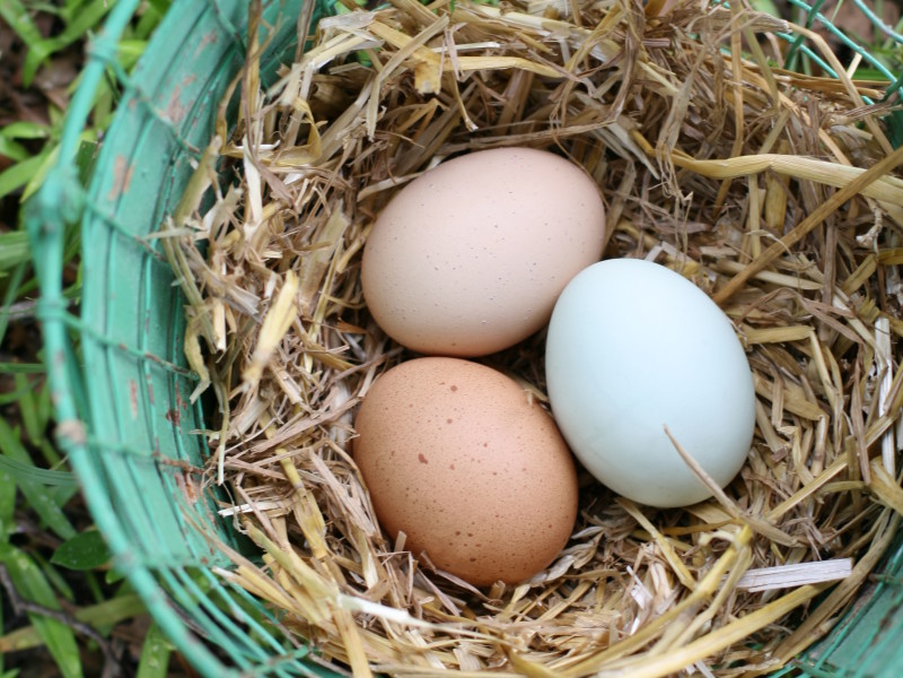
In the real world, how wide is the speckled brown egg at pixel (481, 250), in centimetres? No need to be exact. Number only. 4
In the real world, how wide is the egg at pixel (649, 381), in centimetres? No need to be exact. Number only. 4
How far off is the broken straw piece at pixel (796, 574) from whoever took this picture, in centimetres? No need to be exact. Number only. 26
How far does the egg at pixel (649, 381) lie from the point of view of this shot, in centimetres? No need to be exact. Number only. 27
